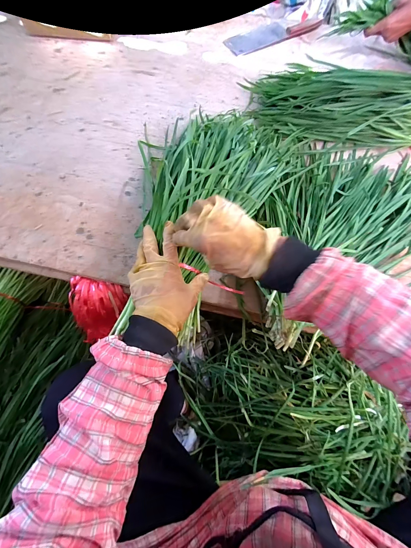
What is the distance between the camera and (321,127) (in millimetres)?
542

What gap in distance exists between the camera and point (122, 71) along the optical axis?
629 mm

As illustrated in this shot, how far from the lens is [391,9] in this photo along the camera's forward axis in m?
0.555

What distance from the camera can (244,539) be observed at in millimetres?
298

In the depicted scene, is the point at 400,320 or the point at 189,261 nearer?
the point at 400,320

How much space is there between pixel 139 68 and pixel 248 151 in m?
0.438

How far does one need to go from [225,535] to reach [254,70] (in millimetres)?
927

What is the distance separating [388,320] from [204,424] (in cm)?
46.9

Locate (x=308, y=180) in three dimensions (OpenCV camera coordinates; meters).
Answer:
(0.212, -0.193, 0.509)

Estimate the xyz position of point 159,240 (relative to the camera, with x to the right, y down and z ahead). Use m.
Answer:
(-0.068, -0.050, 0.366)

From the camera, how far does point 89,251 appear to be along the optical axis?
450 millimetres

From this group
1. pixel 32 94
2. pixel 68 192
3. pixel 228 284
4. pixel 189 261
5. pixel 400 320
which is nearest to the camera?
pixel 400 320

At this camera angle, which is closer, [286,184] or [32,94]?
[286,184]

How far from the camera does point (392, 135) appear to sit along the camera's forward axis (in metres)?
0.543

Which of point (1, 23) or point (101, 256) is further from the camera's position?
point (1, 23)

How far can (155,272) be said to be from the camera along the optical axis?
330 mm

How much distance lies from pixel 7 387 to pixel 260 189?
63.5cm

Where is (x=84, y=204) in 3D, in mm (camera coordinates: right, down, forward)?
(-241, -139, 491)

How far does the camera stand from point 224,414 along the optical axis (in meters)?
0.549

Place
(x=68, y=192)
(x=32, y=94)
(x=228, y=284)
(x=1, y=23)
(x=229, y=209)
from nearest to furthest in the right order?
(x=229, y=209) < (x=228, y=284) < (x=68, y=192) < (x=32, y=94) < (x=1, y=23)

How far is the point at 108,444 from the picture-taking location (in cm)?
23.4

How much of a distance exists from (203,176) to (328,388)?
45.3 cm

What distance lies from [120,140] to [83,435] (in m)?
0.557
